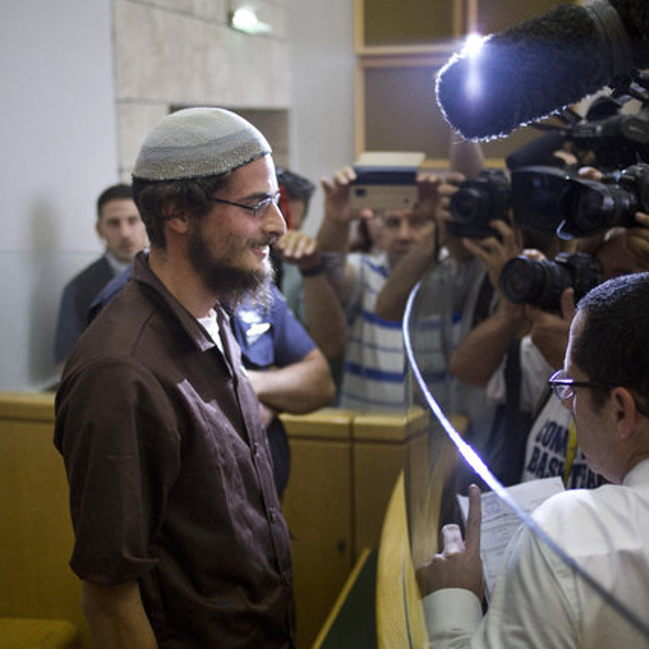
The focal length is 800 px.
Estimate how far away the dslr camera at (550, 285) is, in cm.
143.6
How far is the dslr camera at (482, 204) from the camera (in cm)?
195.0
